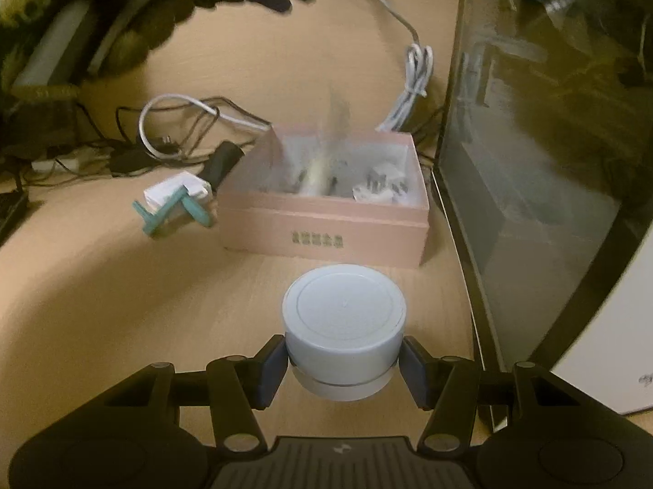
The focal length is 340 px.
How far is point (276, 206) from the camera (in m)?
0.304
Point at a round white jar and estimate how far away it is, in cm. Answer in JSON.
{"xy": [344, 320], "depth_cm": 12.3}
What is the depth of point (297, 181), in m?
0.414
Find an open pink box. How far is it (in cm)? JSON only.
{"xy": [327, 224], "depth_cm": 31.0}
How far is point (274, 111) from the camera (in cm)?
49.1
